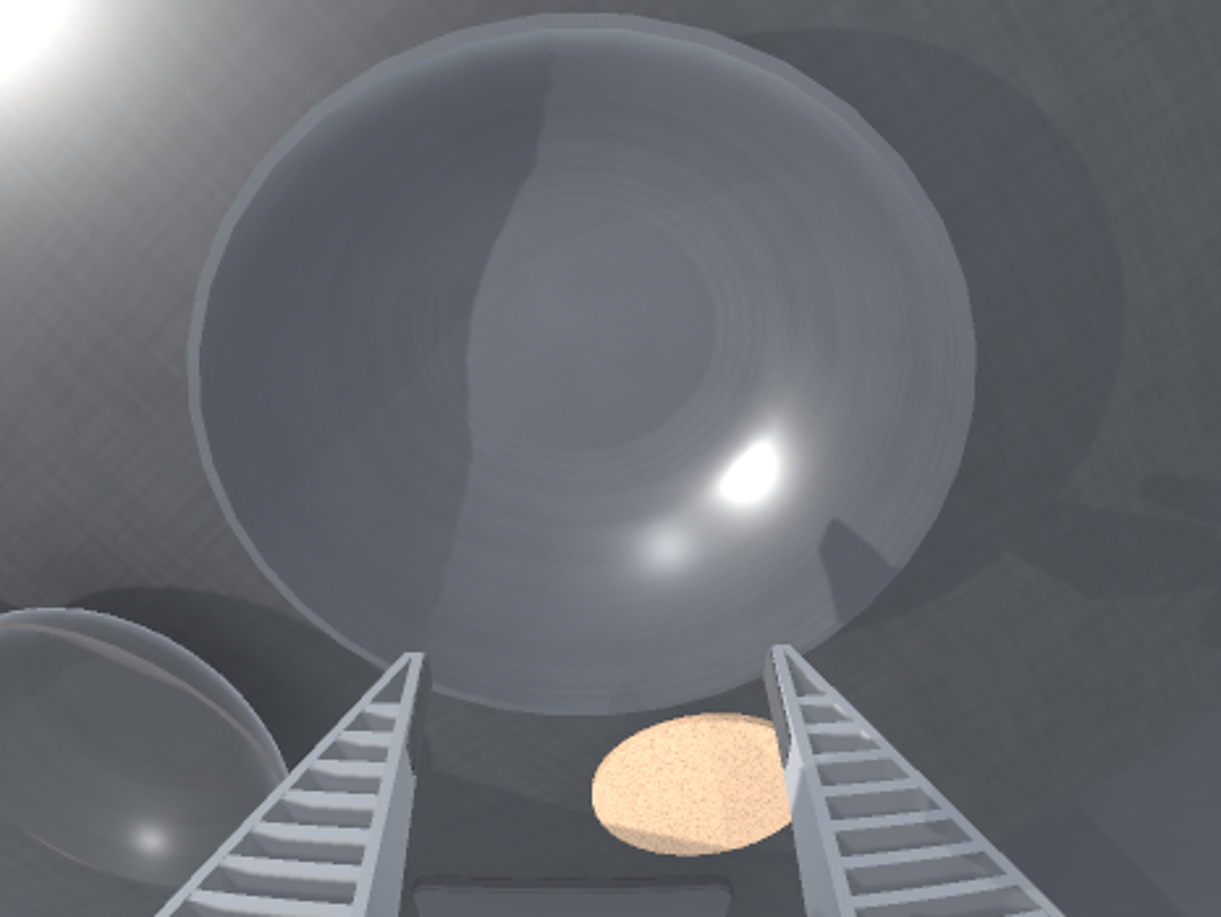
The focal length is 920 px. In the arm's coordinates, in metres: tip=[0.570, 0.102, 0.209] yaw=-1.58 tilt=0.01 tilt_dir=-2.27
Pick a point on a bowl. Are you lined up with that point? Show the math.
Bowl: pixel (582, 362)
Where the gripper would land: (589, 385)
Offset right in the picture ≈ -0.002 m
Offset up in the picture ≈ 0.007 m
Picture right, in the arm's axes = (cos(yaw), sin(yaw)) = (cos(-1.58), sin(-1.58)) = (-0.009, -1.000)
Picture up, in the arm's axes = (-sin(yaw), cos(yaw)) = (1.000, -0.009)
Move = offset right · picture right + offset up · picture up = -0.002 · (-0.009, -1.000) + 0.007 · (1.000, -0.009) = (0.007, 0.002) m
Goal = tip + move = (0.570, 0.102) + (0.007, 0.002) = (0.577, 0.104) m
Distance to move = √(0.007² + 0.002²) = 0.007 m
Lined up (within 0.02 m)? 0.007 < 0.02, so yes
